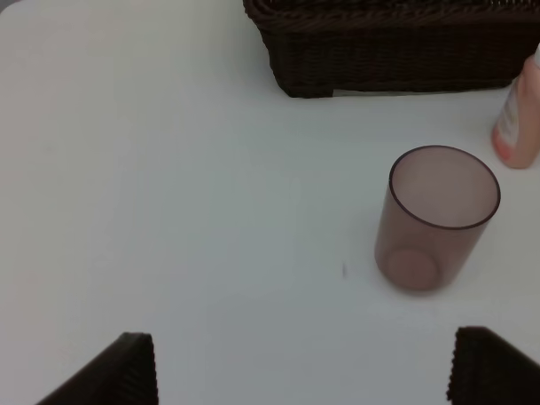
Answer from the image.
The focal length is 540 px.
**Question:** In the camera image, which side of the mauve cup at x=442, y=200, right or left, is the one farther from the gripper?
**Answer:** right

**Question:** After rotating the photo 90 degrees clockwise, is the bottle at x=538, y=92 higher or lower than the mauve cup at x=442, y=200?
**Answer:** lower

